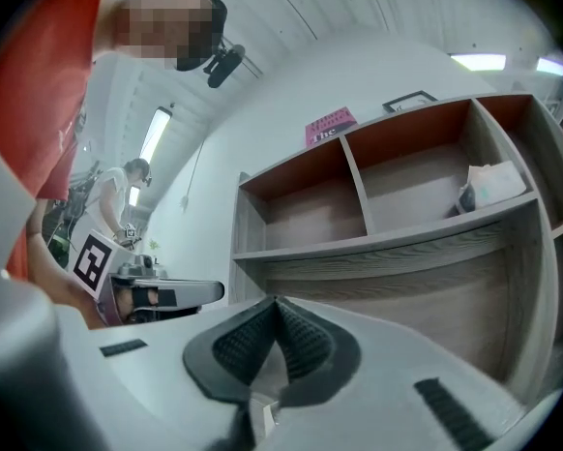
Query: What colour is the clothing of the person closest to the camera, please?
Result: Orange-red.
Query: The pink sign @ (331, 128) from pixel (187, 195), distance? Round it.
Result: approximately 138 centimetres
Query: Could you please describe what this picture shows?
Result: A wide-angle view from a gripper shows a mostly empty wooden shelf unit against a white wall, with people on the left side of a brightly lit room.
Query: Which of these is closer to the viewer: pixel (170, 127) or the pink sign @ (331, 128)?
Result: the pink sign @ (331, 128)
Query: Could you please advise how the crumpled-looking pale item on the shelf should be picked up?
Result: Gently, with a light grip.
